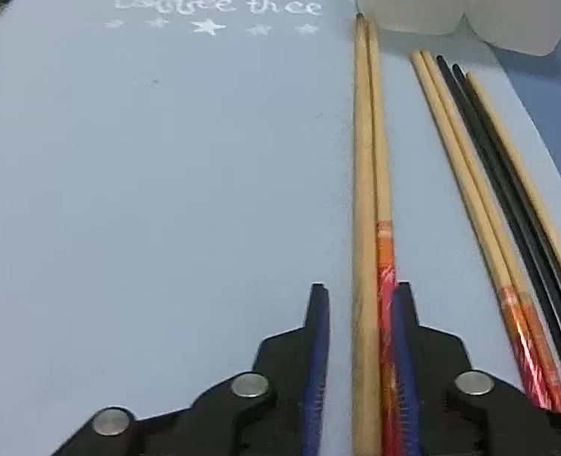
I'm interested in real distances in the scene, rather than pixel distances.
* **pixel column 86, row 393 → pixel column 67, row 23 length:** 21 cm.
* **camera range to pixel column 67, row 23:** 23 cm.
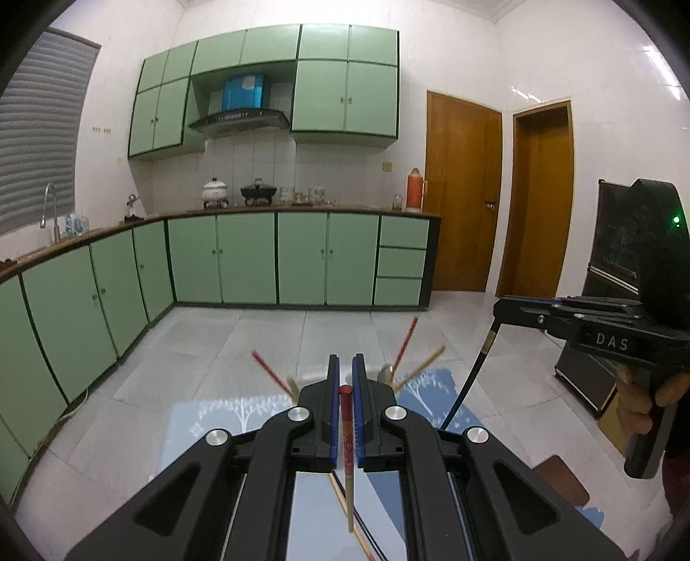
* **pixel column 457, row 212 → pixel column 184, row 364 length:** 259 cm.
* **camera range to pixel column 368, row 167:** 216 cm.
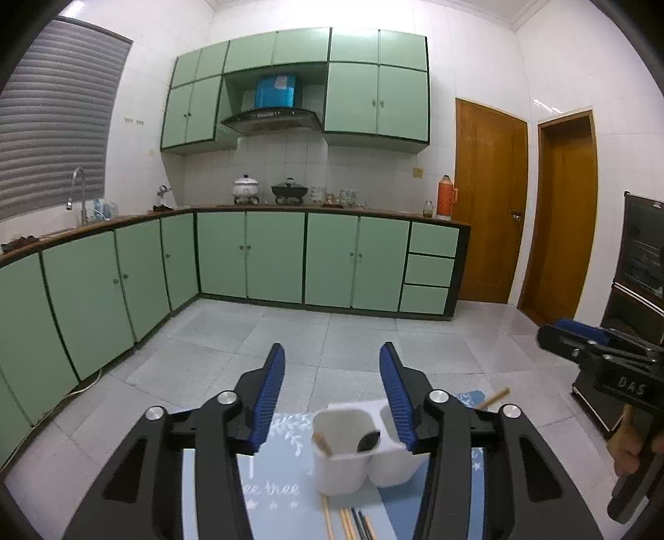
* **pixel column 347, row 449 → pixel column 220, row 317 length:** 169 cm.
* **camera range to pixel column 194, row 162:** 216 cm.
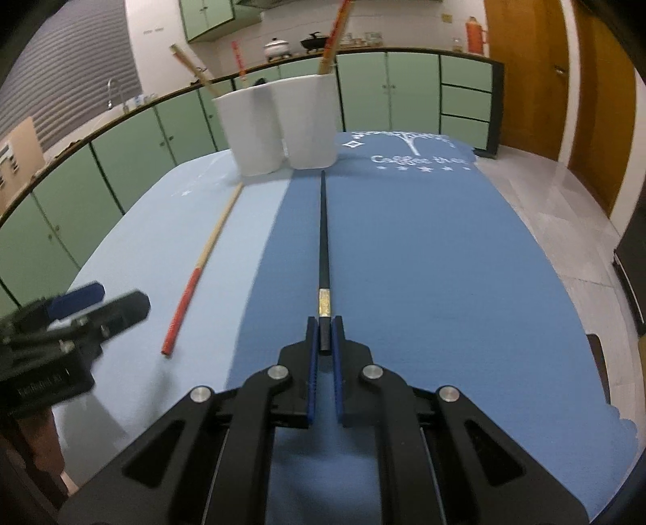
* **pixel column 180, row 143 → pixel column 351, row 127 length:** 126 cm.
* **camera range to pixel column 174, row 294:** 18 cm.
